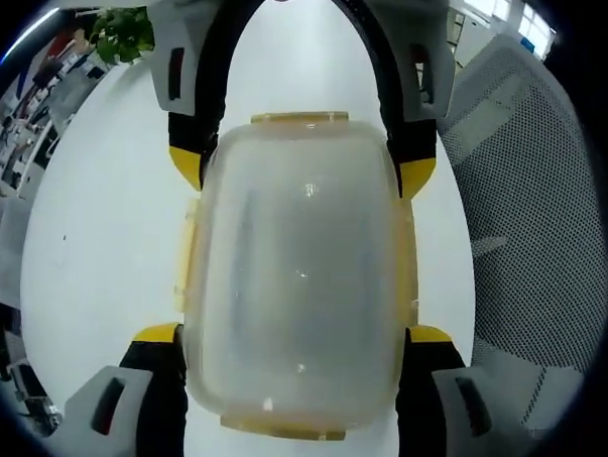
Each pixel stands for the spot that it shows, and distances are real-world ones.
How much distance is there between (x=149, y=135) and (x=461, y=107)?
0.436 m

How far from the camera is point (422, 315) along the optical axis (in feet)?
0.475

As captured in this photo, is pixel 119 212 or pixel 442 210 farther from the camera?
pixel 119 212

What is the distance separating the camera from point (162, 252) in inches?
7.11

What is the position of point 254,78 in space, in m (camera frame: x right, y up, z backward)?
(-0.073, 0.224, -0.255)

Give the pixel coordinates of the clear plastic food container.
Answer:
(298, 274)

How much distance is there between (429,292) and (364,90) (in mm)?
247

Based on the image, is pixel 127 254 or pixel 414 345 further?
pixel 127 254

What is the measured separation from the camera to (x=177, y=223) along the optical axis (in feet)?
0.618

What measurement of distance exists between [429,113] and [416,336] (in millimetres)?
107

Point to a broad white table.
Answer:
[107,235]

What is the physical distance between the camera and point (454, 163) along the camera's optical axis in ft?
0.673

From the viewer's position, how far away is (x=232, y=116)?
0.229 metres

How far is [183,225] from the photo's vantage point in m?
0.187

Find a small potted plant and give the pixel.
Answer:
(122, 31)

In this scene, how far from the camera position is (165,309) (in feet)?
0.533

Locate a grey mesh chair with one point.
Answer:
[530, 235]

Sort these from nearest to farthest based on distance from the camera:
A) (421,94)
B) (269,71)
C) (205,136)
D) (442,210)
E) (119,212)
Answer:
(421,94)
(205,136)
(442,210)
(119,212)
(269,71)

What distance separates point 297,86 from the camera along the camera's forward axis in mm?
239

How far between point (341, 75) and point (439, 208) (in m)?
0.223

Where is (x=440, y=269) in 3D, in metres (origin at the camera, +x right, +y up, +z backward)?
(0.117, -0.036, -0.155)
